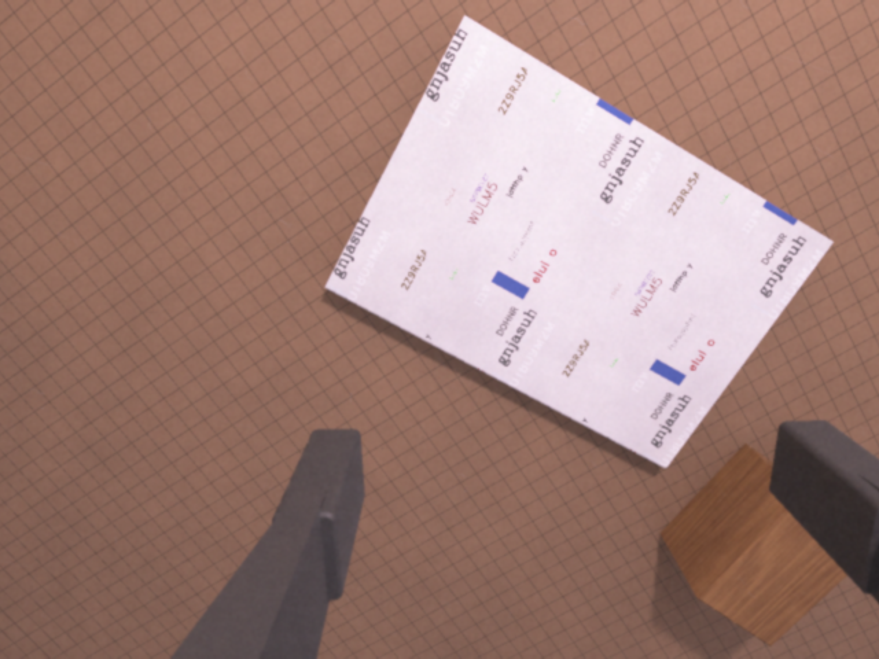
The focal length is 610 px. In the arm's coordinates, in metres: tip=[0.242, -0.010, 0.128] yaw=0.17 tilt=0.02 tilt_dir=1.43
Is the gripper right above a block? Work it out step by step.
Block: at (750, 551)
Spot straight below the gripper: (487, 267)
Error right in the image ≈ 0.140 m
Error up in the image ≈ -0.151 m
Image right, in the arm's axes = (cos(yaw), sin(yaw)) = (cos(0.17), sin(0.17)) = (0.986, 0.169)
Image up, in the arm's axes = (-sin(yaw), cos(yaw)) = (-0.169, 0.986)
Move = error right × image right + error up × image up = 0.140 × (0.986, 0.169) + (-0.151) × (-0.169, 0.986) = (0.164, -0.125) m
Goal = tip + move = (0.242, -0.010) + (0.164, -0.125) = (0.406, -0.135) m
Distance to move = √(0.164² + (-0.125)²) = 0.206 m
Lined up (within 0.02 m)? 0.206 ≥ 0.02, so no
